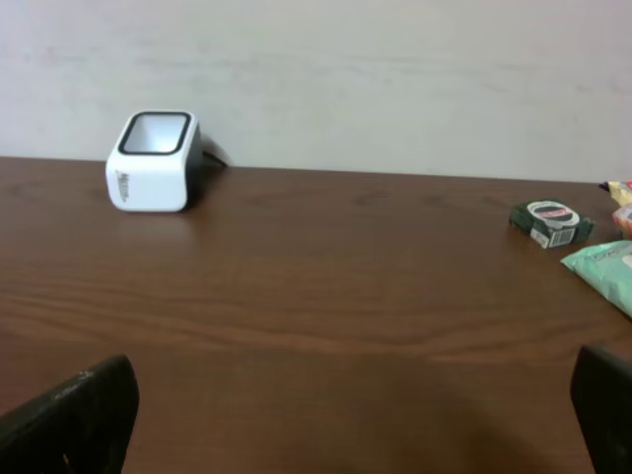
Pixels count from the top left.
**How far do you reckon the spot at (240, 62) is from the spot at (452, 365)? In inches, please. Answer in a sentence.**
Between the spot at (240, 62) and the spot at (452, 365), the distance is 18 inches.

**Is the spot at (623, 158) nearer to the camera than the spot at (572, 324), or the other way round? Answer in a sentence.**
Of the spot at (623, 158) and the spot at (572, 324), the one nearer the lens is the spot at (572, 324).

**What distance separates the spot at (240, 62) from the camera? In inches, please. Answer in a sentence.**
The distance from the camera to the spot at (240, 62) is 22 inches.

**At what distance from the camera does the spot at (500, 190) appear? In inches, please. Answer in a sentence.**
In camera coordinates, the spot at (500, 190) has a depth of 22 inches.

**Measure the spot at (500, 190) to the spot at (623, 158), straight line. In inches, please. Answer in a sentence.**
The real-world distance between the spot at (500, 190) and the spot at (623, 158) is approximately 8 inches.

